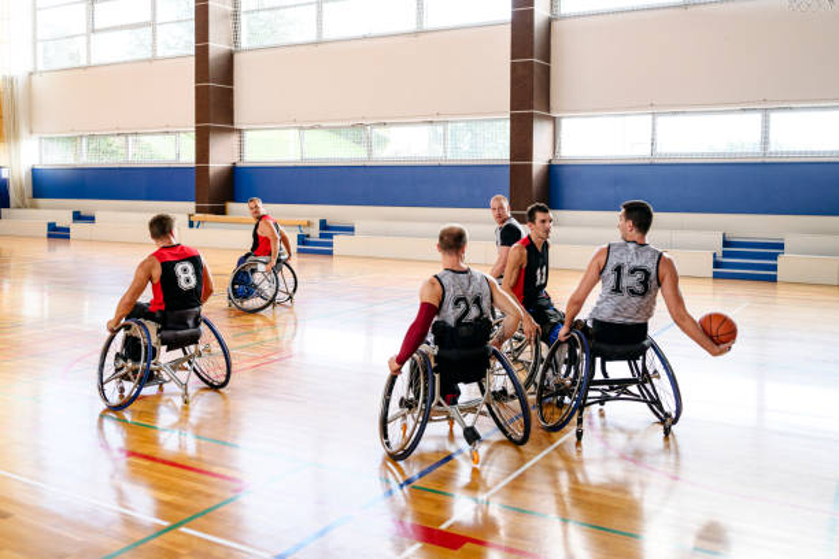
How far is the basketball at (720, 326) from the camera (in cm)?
396.9
